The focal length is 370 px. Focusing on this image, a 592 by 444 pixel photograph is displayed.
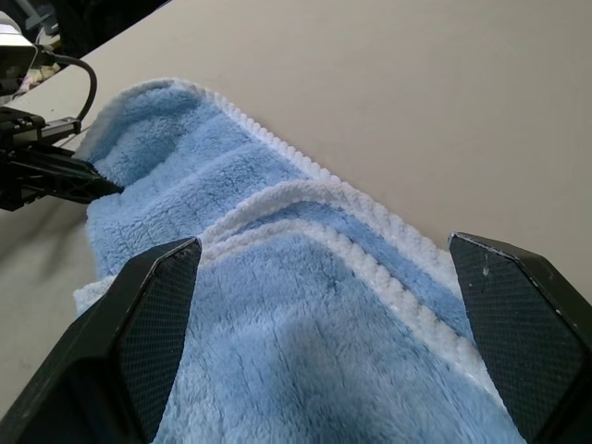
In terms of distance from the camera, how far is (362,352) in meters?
0.11

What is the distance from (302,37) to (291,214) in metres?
0.21

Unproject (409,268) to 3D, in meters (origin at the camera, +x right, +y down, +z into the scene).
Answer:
(0.041, 0.016, 0.126)

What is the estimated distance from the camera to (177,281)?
0.274 ft

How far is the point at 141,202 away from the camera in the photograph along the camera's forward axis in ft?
0.68

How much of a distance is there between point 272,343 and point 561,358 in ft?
0.27

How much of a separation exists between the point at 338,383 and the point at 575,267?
0.08 metres

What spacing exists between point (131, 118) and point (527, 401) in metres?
0.23

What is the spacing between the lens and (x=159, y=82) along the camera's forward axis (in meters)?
0.23

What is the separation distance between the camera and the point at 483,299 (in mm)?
84

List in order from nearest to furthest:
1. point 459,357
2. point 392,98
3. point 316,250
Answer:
point 459,357 < point 316,250 < point 392,98

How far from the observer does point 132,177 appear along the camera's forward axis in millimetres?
224

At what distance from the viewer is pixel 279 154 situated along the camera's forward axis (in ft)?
0.62

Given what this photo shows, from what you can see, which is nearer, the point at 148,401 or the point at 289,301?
the point at 148,401

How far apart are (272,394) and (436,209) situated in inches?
3.61

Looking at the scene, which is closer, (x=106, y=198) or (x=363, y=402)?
(x=363, y=402)

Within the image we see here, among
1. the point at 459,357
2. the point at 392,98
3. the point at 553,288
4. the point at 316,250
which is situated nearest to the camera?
the point at 553,288

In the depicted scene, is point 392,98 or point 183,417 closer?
point 183,417

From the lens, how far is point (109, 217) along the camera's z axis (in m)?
0.21

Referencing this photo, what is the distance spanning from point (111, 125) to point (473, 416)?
0.767 feet

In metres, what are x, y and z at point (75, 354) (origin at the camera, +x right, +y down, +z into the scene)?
(-0.033, 0.021, 0.056)

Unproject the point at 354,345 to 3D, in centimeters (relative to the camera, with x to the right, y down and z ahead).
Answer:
(2.0, 3.8, 11.3)

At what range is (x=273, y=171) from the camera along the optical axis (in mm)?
183
